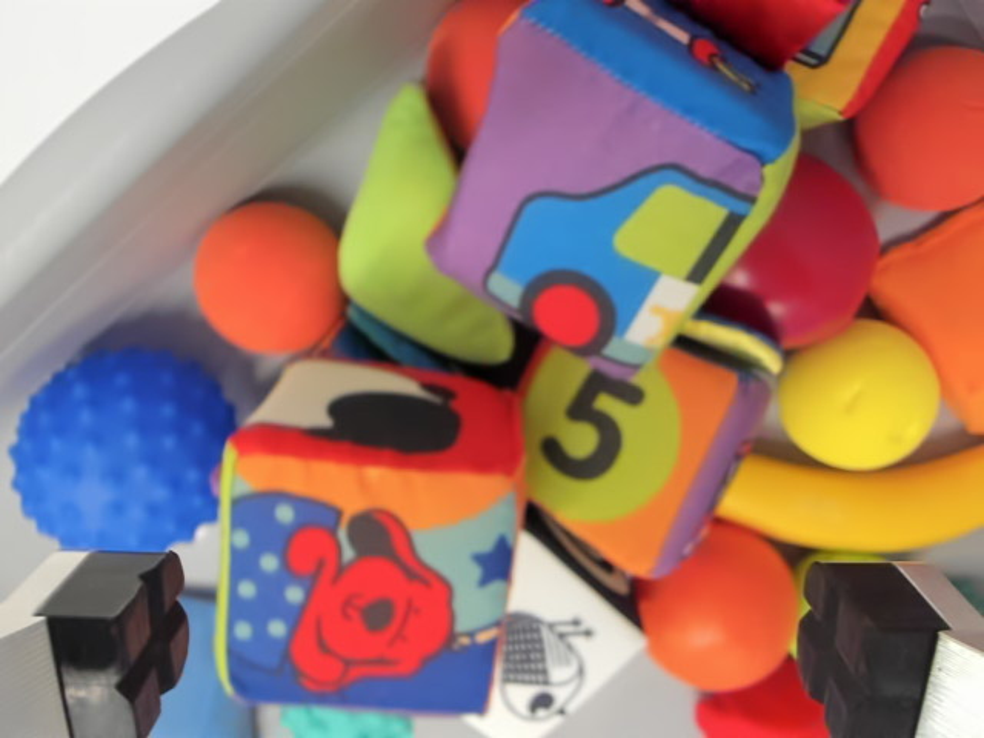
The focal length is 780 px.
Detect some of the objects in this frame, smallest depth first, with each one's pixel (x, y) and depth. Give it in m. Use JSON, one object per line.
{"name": "red dog fabric cube", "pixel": [371, 514], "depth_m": 0.200}
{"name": "orange fabric toy", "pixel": [835, 76], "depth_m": 0.247}
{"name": "green fabric toy", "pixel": [408, 186], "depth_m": 0.253}
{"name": "orange ball", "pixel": [460, 69], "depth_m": 0.267}
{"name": "orange number fabric cube", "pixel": [637, 469], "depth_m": 0.271}
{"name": "dark red ball", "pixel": [812, 266], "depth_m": 0.276}
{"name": "orange ball", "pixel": [920, 140], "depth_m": 0.284}
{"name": "blue spiky ball", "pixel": [119, 449], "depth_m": 0.286}
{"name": "orange ball", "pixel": [266, 279], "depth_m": 0.291}
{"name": "yellow ball", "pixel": [864, 397], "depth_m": 0.306}
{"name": "orange ball", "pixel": [726, 618], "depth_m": 0.321}
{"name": "orange fabric toy", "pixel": [929, 285], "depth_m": 0.322}
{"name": "yellow toy banana", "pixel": [941, 500], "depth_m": 0.345}
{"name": "yellow ball", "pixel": [800, 572], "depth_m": 0.363}

